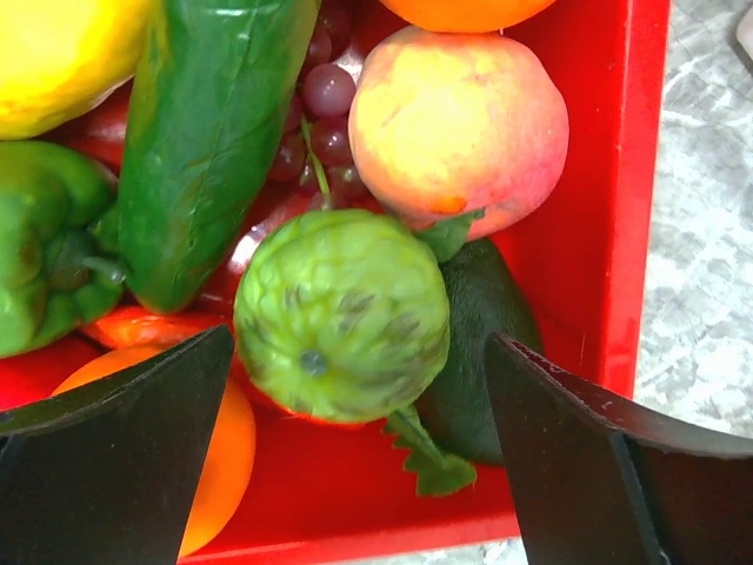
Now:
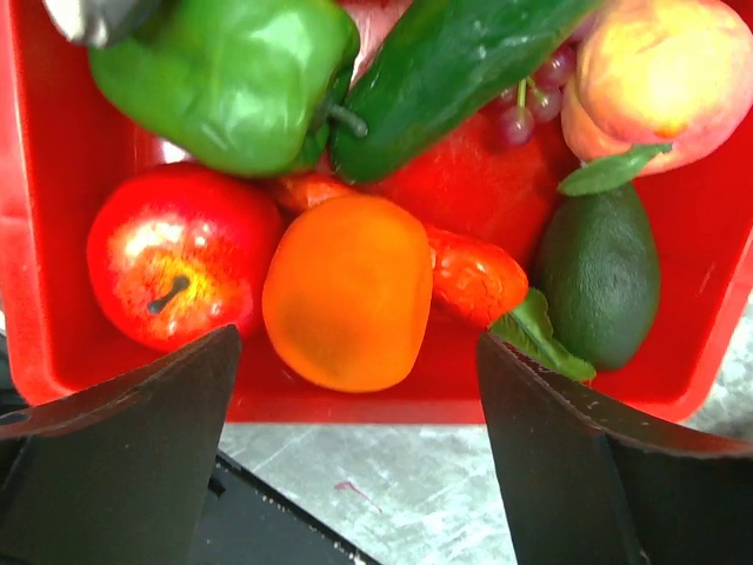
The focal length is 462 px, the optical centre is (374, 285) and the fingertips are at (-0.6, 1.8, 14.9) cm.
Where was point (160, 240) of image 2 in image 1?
out of view
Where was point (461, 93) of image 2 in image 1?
[173, 230]
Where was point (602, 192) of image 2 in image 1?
[443, 264]
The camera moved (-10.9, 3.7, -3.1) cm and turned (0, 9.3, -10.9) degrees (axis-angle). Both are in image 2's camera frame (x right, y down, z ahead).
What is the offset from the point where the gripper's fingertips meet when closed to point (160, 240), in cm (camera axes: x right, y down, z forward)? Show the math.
In image 1: out of view, so can't triangulate
Depth by eye ≈ 15.7 cm
Right of the camera = (x - centre x) * depth / focal length = (160 - 374) * 15.7 / 462 = -7.3 cm
Down from the camera = (y - centre y) * depth / focal length = (240 - 285) * 15.7 / 462 = -1.5 cm
From the fingertips = (right, down, depth) - fingertips = (-7.3, -1.5, 15.7) - (-0.6, 1.8, 14.9) = (-6.7, -3.3, 0.8) cm
Would the fingertips close on that exact spot? no
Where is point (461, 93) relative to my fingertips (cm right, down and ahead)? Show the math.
In image 1: (173, 230)
Lens distortion: small
With the camera's turn undone = (173, 230) rotated by (0, -9.3, 10.9) degrees = (93, 177)
Parallax in x = 93 - 461 = -368 px
Pixels from centre = 93 - 374 = -281 px
Depth = (focal length * move right - pixels from centre * move ahead) / parallax = (462 * (-10.9) - (-281) * (-3.1)) / (-368) = (-5035.8 - 871.1) / (-368) = -5906.9 / (-368) = 16.1 cm
Right of the camera = (x - centre x) * depth / focal length = (461 - 374) * 16.1 / 462 = 3.0 cm
Down from the camera = (y - centre y) * depth / focal length = (93 - 285) * 16.1 / 462 = -6.7 cm
From the fingertips = (right, down, depth) - fingertips = (3.0, -6.7, 16.1) - (-0.6, 1.8, 14.9) = (3.6, -8.5, 1.2) cm
Would the fingertips close on that exact spot? no
